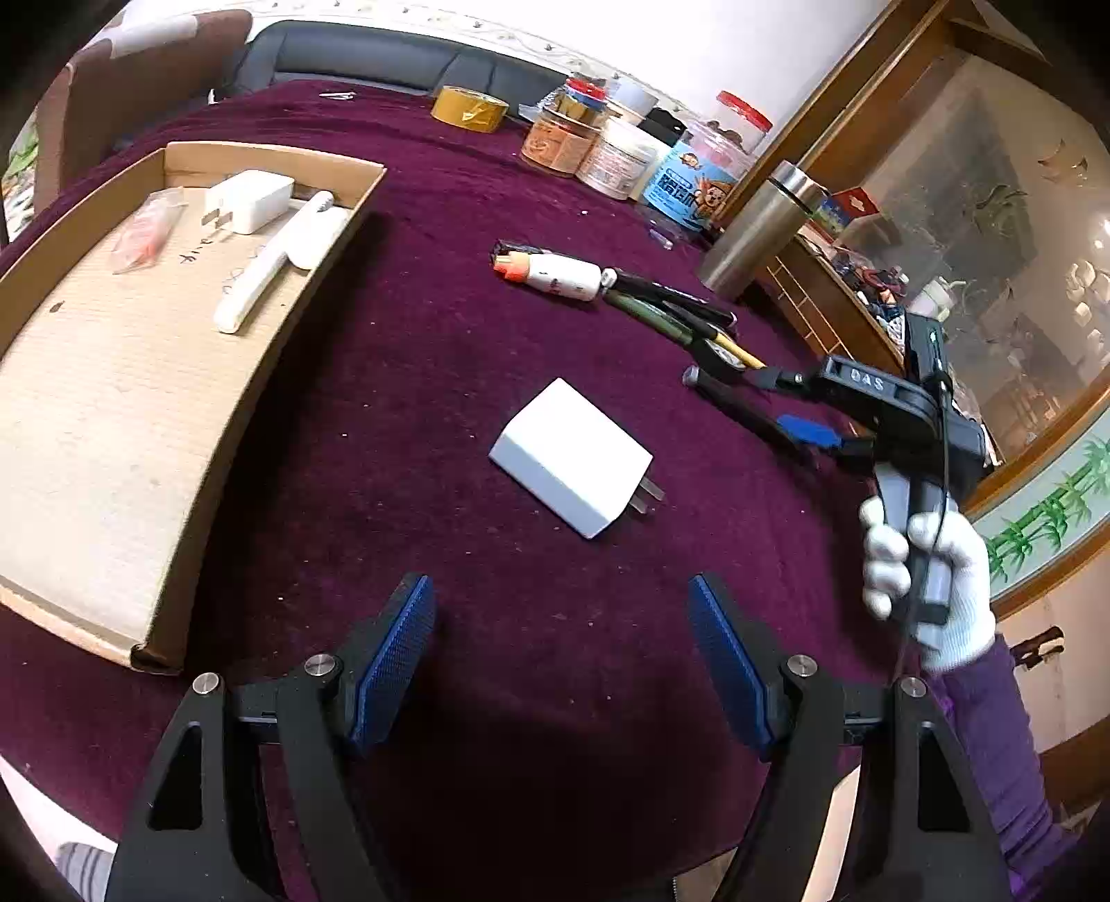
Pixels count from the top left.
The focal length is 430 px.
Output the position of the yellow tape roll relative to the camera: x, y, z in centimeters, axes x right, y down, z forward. (-11.6, -48.8, 42.2)
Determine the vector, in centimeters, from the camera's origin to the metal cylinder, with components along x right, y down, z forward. (24.4, -28.4, 33.4)
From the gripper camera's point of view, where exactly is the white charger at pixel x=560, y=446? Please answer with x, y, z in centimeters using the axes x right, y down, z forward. (0.1, -0.8, 16.5)
